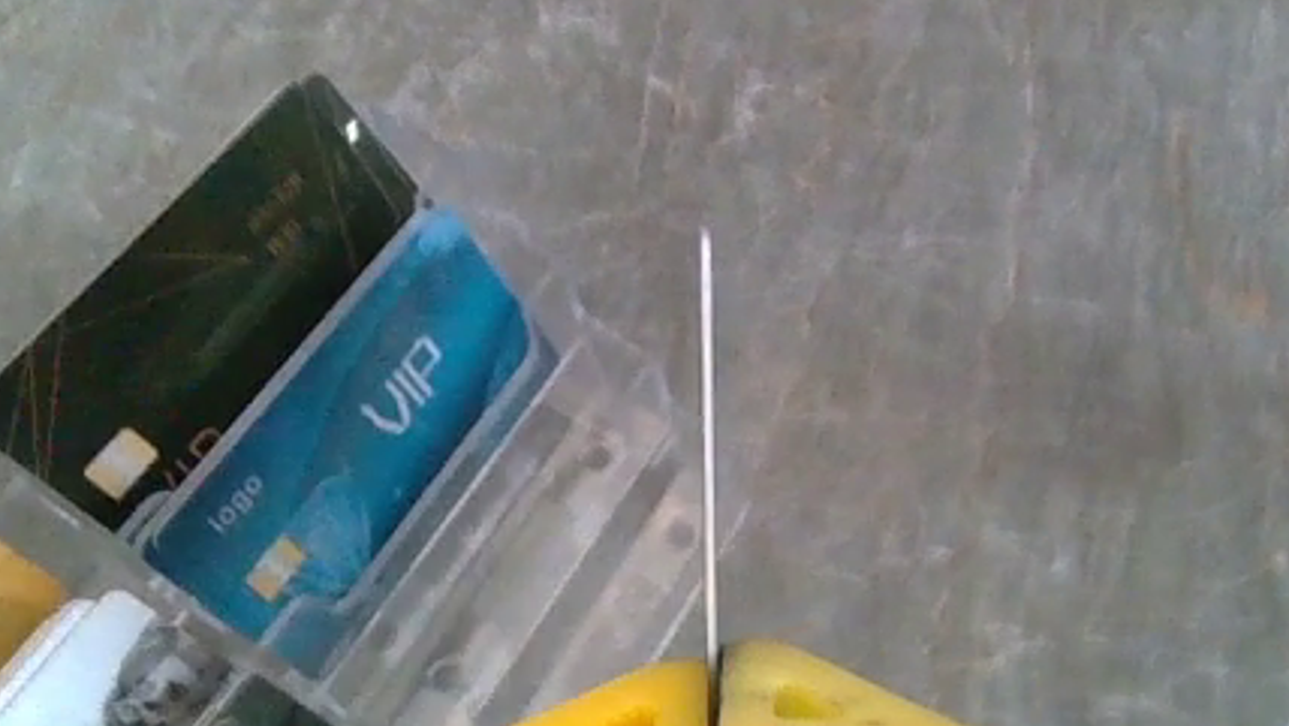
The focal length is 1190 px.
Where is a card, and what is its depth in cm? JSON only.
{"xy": [109, 408], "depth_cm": 21.2}
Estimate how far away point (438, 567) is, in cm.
26.3
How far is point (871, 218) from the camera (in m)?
0.359
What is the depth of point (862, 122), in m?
0.378
